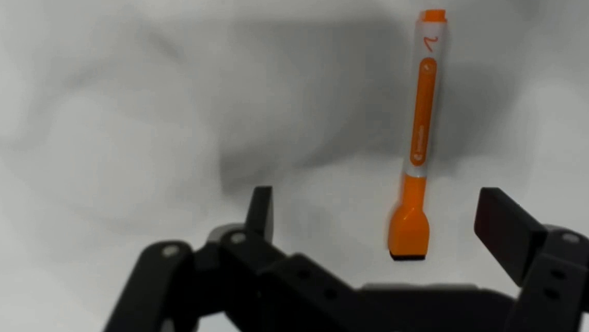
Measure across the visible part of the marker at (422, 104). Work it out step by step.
Actual span ≈ 12.7 cm
Edges: (406, 259), (433, 10)
Span in pixels = √((433 - 406)² + (259 - 10)²) = 250 px
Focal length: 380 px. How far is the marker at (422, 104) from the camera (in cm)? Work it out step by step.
Depth = focal length × actual span / span in pixels = 380 × 12.7 / 250 = 19.3 cm
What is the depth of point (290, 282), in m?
0.088
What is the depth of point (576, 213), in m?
0.215
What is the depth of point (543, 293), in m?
0.085
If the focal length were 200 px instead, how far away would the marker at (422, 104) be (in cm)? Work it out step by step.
Depth = focal length × actual span / span in pixels = 200 × 12.7 / 250 = 10.2 cm
